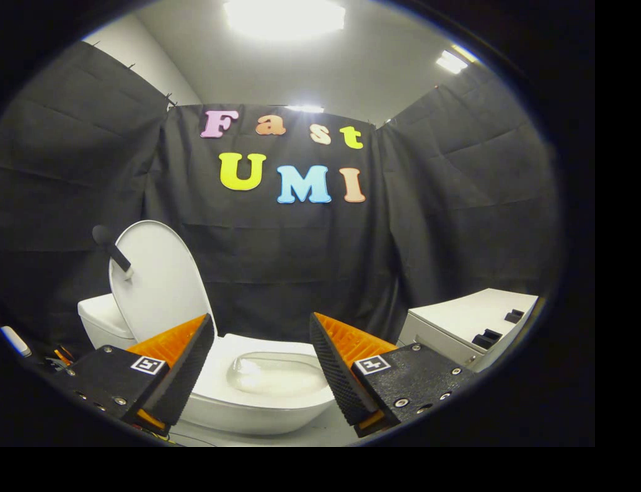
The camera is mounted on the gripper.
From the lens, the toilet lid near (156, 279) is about 0.34 meters away.
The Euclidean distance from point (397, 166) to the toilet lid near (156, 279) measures 1.64 meters.
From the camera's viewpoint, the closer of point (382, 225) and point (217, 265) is point (217, 265).
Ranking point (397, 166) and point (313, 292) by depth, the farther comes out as point (397, 166).
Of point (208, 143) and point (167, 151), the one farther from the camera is point (208, 143).
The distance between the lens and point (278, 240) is 1.24 meters.
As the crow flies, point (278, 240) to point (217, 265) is 0.41 meters.
